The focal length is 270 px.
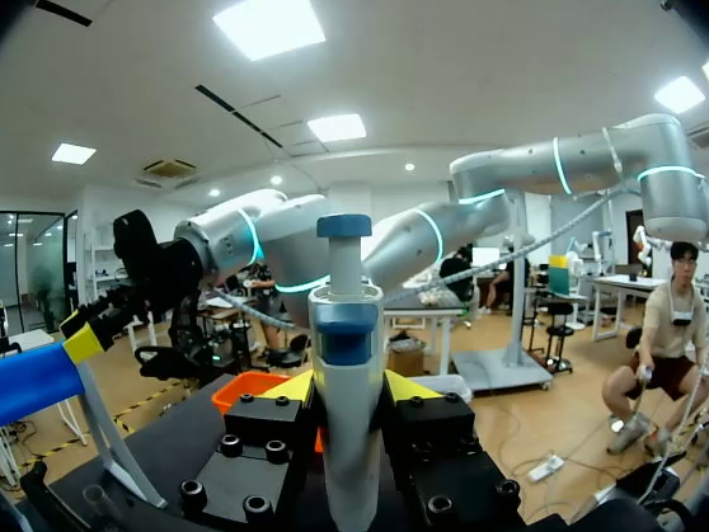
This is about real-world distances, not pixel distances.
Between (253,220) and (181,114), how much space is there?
105.96 inches

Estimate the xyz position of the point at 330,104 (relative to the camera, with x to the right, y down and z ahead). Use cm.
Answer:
(-22.7, -164.0, 238.1)

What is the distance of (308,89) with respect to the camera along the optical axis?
205.5 centimetres

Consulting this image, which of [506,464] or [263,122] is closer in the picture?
[506,464]

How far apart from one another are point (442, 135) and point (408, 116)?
0.737 meters

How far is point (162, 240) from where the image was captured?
434.2 cm

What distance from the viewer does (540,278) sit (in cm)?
307.0

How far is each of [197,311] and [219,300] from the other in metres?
0.424

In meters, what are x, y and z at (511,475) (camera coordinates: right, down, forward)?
(0.817, 1.064, 0.885)

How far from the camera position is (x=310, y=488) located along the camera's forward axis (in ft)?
1.021

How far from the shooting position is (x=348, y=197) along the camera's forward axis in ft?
16.802

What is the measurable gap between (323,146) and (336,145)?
17.7 centimetres

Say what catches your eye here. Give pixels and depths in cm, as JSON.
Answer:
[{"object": "pipette", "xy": [348, 373], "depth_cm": 8.4}]

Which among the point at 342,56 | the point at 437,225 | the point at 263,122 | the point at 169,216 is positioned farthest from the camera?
the point at 169,216

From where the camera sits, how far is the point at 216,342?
91.91 inches

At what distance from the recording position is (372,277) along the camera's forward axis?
353mm

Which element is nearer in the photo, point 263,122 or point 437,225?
point 437,225

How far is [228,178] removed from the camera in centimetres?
395.2
